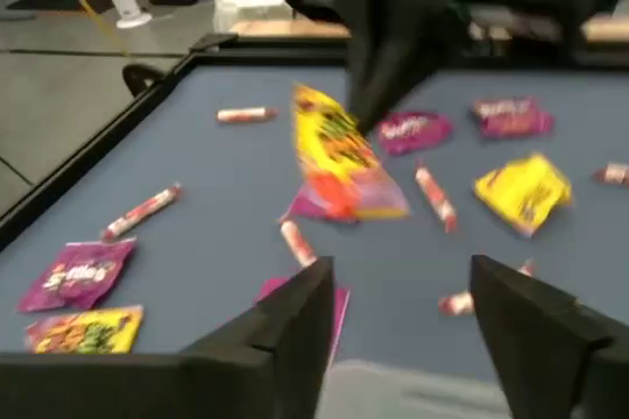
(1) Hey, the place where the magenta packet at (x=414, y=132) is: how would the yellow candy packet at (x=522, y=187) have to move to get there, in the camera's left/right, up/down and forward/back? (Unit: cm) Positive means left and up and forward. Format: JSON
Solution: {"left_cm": 8.3, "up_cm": 6.9, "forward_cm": 9.4}
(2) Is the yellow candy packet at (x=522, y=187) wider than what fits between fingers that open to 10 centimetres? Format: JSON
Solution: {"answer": false}
